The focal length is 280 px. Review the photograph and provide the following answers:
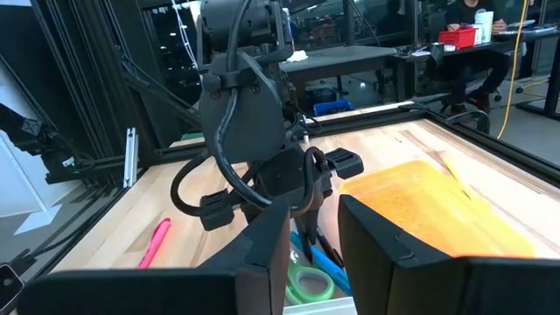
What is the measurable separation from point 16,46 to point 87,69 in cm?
59.7

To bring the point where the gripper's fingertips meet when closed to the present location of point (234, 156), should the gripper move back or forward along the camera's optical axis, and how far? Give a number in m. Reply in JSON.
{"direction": "forward", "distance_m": 0.107}

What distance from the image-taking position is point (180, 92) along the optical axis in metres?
3.58

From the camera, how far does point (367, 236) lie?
7.2cm

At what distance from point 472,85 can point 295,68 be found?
7.722 ft

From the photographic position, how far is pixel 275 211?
3.52 inches

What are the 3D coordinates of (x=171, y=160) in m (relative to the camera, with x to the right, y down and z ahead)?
(-0.303, 0.009, 0.747)

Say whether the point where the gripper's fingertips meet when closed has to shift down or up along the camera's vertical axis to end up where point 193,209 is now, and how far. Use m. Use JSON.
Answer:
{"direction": "down", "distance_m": 0.035}

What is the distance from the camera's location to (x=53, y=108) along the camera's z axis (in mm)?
2557

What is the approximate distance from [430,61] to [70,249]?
96.62 inches

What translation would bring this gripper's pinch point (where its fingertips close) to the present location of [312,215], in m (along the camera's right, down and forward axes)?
(0.021, 0.050, 0.222)

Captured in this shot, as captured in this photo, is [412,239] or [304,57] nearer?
[412,239]

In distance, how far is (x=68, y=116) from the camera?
259.1 centimetres

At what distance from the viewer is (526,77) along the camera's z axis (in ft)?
11.33

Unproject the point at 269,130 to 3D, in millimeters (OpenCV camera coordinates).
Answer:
(-12, -20, 211)

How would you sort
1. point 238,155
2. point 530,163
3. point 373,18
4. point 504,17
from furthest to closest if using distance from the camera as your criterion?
point 373,18 → point 504,17 → point 530,163 → point 238,155

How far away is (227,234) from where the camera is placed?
418 millimetres

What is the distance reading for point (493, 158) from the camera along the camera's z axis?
1.597 ft

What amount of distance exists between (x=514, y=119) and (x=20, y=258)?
3624 mm

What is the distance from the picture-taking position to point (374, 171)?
520 mm

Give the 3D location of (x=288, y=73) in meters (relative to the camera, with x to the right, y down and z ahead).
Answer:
(0.008, -0.297, 1.002)

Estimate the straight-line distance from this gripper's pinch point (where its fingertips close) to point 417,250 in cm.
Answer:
5.0

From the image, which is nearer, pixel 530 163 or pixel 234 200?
pixel 234 200

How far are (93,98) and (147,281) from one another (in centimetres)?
308.7

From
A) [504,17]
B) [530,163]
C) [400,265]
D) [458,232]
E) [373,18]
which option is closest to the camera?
[400,265]

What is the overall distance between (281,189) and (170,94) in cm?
57.9

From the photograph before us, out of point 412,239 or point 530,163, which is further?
point 530,163
